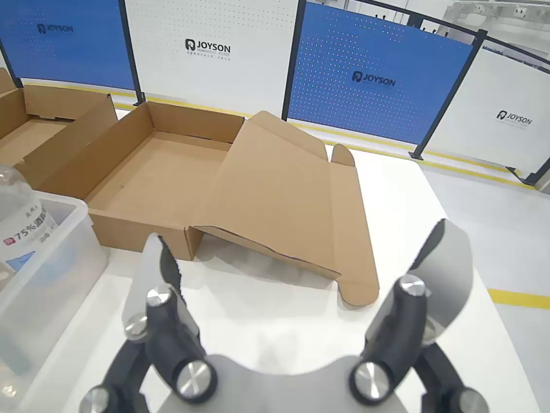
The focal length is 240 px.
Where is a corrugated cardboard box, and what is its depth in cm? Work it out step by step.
Position in the image: (180, 174)
Endpoints: (78, 153), (366, 222)
Size in the image = sqrt((366 - 78)^2 + (222 - 153)^2) = 296 px
True size: about 48.1 cm
Depth = focal length * true size / size in the image = 240 * 48.1 / 296 = 39.0 cm
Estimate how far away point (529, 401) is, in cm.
25.0
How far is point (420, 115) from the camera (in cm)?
223.0
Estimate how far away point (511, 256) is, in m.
1.604
